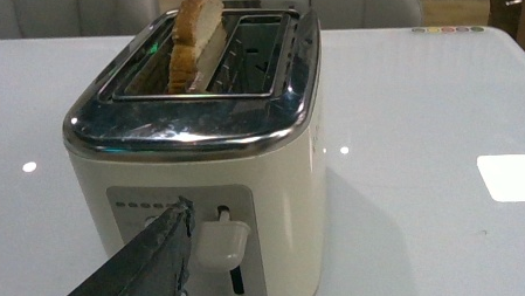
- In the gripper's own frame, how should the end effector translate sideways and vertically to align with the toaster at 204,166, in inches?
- left: 3.0 in and down: 3.5 in
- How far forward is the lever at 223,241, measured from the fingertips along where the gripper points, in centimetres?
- about 10.5 cm
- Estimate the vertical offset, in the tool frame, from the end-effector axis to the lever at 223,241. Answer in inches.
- down: 4.9 in
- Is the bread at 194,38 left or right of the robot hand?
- left
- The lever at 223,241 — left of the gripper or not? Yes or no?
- yes
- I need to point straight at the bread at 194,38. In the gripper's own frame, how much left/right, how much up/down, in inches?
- left: 4.1 in and down: 2.2 in
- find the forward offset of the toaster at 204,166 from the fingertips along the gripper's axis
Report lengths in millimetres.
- about 125 mm
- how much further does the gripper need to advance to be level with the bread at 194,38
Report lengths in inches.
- about 9.1 in
